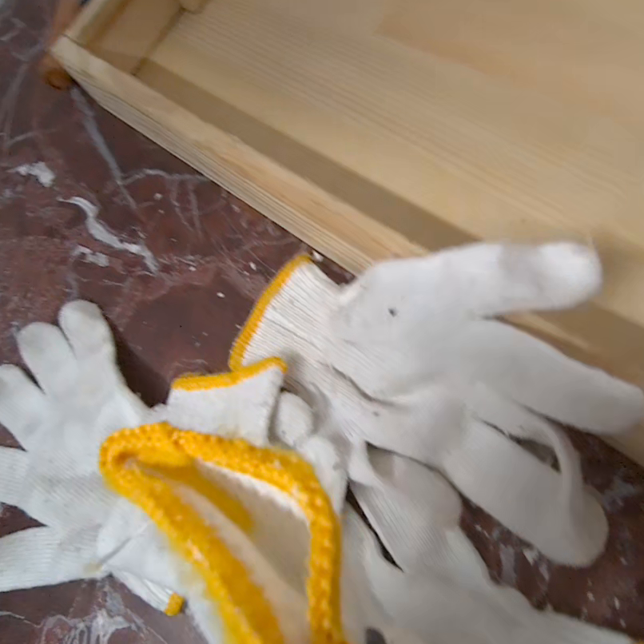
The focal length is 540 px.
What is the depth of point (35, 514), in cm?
31.4
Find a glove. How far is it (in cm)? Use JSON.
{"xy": [419, 378], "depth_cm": 24.1}
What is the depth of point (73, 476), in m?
0.32
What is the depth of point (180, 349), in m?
0.33
